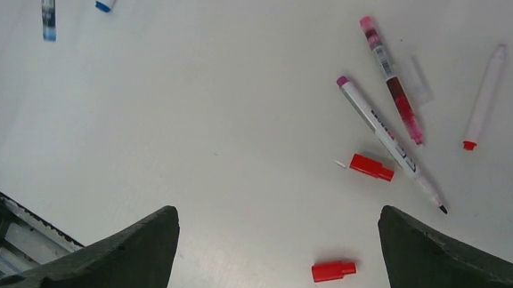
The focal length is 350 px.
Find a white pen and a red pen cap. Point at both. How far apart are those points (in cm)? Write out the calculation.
White pen: at (347, 88), depth ≈ 28.5 cm
Red pen cap: at (326, 272), depth ≈ 27.2 cm
Gap across the image ≈ 14.9 cm
Depth gap = 28.5 - 27.2 = 1.3 cm
Total distance = sqrt(gap across the image^2 + depth gap^2) = sqrt(14.9^2 + 1.3^2) = 15.0 cm
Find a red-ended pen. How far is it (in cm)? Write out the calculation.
Pixel: (401, 101)
Edges: (364, 18), (420, 144)
Size in the image = sqrt((420 - 364)^2 + (144 - 18)^2) = 138 px
Actual size ≈ 11.6 cm
Depth = focal length * actual size / size in the image = 350 * 11.6 / 138 = 29.4 cm
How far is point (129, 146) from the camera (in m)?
0.348
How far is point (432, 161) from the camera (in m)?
0.268
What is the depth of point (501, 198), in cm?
25.2
